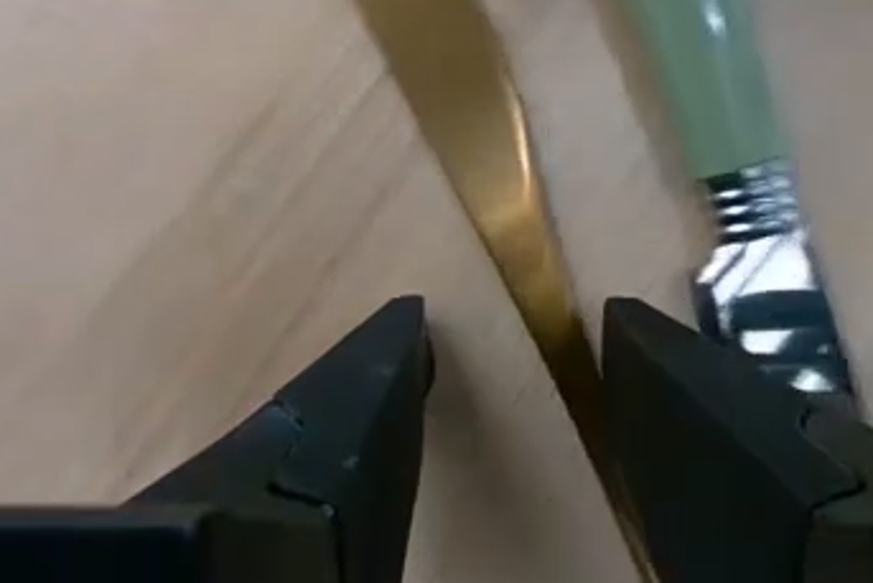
- To keep the green-handled knife at x=670, y=8 from colliding with the gold-bladed knife at x=479, y=212, which sideways direction in the image should it not be moved, left or right?
- Left.
- If a crop box centered on the green-handled knife at x=670, y=8 were slid until it was centered on the gold-bladed knife at x=479, y=212, would it slide right or left?
- Left.
